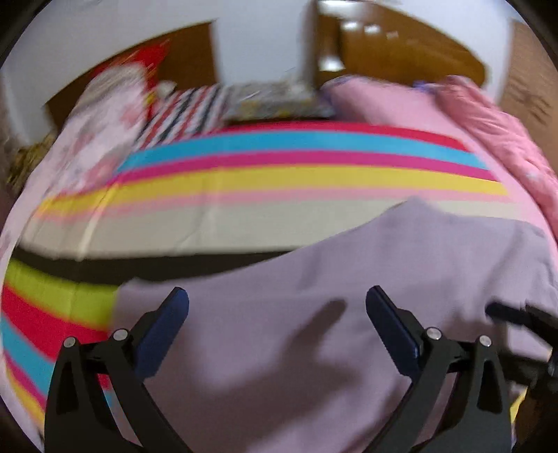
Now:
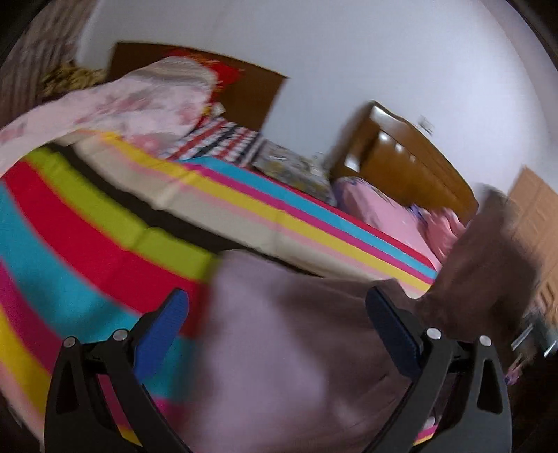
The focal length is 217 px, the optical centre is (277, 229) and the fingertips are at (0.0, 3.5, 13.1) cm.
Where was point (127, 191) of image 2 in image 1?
[59, 258]
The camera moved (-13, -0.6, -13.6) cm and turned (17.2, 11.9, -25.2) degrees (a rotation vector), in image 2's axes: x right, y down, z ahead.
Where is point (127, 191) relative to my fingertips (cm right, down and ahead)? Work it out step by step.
Same point in image 1: (59, 258)
Lens distortion: too large to triangulate
Depth by eye ≈ 25.8 cm
Right of the camera ≈ -21.8 cm
Down from the camera ≈ -5.5 cm
Offset = (right, down, depth) − fingertips = (-21.8, -5.5, 25.8) − (0.0, 3.5, 13.1) = (-21.8, -9.0, 12.7) cm
Is that point where the fingertips would close? no
